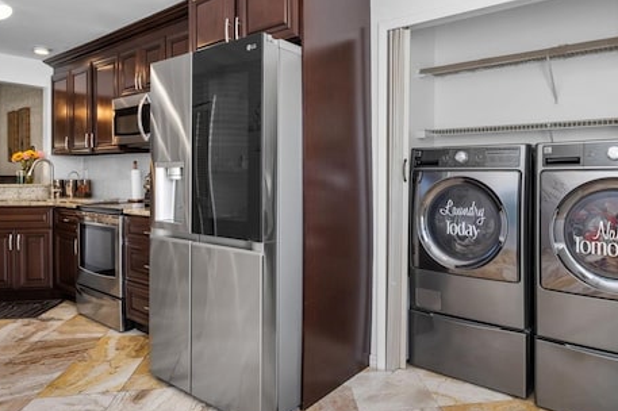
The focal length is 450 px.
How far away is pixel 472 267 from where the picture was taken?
235 centimetres

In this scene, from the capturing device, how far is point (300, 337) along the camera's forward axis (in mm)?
2197

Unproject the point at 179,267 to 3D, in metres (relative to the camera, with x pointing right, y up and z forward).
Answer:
(-0.66, -0.31, 2.39)

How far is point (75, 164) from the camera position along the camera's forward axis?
5.17m

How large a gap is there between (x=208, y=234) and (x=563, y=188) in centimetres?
170

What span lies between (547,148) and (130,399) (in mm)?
2423

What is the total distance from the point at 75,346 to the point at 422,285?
2.33 m

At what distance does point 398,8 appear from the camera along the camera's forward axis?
2451 mm

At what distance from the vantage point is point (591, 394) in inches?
78.6

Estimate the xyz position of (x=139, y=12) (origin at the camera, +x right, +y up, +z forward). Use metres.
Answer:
(-1.28, 1.47, 3.45)

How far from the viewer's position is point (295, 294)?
84.6 inches

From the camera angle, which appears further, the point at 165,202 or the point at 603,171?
the point at 165,202

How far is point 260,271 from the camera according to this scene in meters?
2.01

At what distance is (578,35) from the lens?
7.98 feet

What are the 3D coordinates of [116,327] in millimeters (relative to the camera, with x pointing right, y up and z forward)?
(-1385, -882, 3476)

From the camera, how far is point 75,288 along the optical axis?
4057 millimetres

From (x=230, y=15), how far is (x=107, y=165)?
9.97 feet

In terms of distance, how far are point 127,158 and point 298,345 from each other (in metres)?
3.19

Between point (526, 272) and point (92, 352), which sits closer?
point (526, 272)

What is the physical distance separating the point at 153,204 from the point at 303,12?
50.1 inches

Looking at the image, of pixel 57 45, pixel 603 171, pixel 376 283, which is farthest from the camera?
pixel 57 45

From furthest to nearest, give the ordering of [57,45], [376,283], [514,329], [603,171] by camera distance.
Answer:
[57,45]
[376,283]
[514,329]
[603,171]

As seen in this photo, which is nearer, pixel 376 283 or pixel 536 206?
pixel 536 206
